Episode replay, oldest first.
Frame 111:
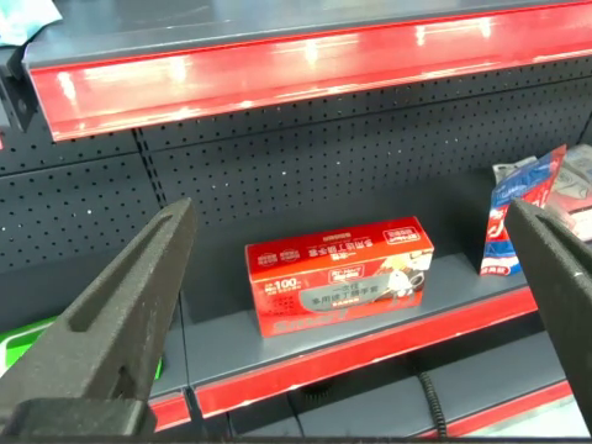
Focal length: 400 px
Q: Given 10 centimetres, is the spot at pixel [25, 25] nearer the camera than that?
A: nope
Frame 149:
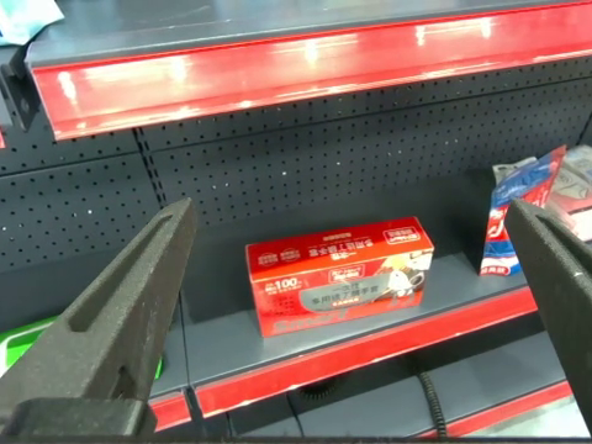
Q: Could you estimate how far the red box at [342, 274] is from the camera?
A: ~51.3 centimetres
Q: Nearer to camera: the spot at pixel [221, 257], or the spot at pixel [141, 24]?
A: the spot at pixel [141, 24]
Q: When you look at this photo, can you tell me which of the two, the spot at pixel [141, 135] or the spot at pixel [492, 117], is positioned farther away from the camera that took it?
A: the spot at pixel [492, 117]
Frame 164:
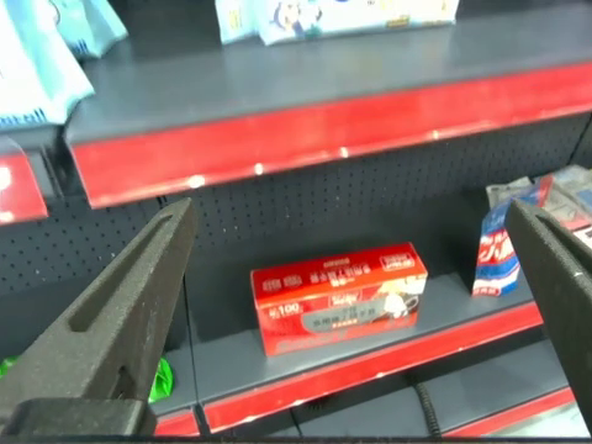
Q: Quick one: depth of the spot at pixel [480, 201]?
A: ~83.5 centimetres
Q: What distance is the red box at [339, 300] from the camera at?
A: ~54.9 centimetres
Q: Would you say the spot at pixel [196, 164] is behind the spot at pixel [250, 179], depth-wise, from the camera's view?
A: nope
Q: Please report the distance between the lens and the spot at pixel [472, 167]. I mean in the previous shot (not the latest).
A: ~83.0 centimetres
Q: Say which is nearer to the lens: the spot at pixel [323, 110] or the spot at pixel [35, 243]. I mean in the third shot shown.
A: the spot at pixel [323, 110]
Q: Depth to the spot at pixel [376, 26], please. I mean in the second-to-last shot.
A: ~27.0 centimetres
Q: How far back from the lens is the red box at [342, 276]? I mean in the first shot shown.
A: ~51.5 centimetres
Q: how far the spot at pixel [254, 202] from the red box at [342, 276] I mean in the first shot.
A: ~29.7 centimetres
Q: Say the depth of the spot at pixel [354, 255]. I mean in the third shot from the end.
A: ~51.1 centimetres
